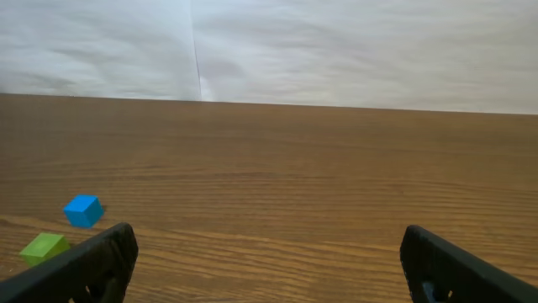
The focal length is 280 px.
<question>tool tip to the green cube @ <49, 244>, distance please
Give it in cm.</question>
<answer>It's 28.4cm.</answer>
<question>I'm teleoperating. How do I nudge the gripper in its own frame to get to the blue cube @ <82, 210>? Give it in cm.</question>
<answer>Move the gripper 21.7cm to the left, 13.3cm down and 17.0cm forward.</answer>
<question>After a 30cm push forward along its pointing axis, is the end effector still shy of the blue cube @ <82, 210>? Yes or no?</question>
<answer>no</answer>
